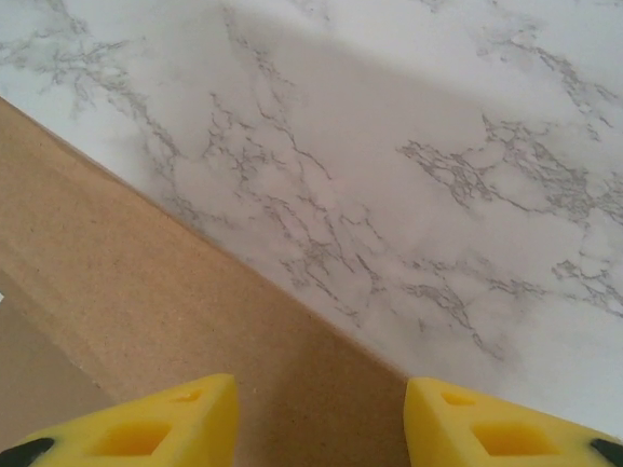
Okay, the brown wall at <137, 284> versus the spot at <495, 351>: which one's closer to the camera? -> the brown wall at <137, 284>
I want to know how far the brown wall at <137, 284> is from the spot at <179, 191>. A rough figure will do. Say it as you would aloud. -> eight inches
hey which is further back, the spot at <537, 211> or the spot at <179, 191> -> the spot at <179, 191>
For the spot at <489, 102> and the spot at <443, 463>, whose distance to the camera is larger? -> the spot at <489, 102>
For the spot at <73, 238> and the spot at <513, 29>, which is farther from the camera? -> the spot at <513, 29>
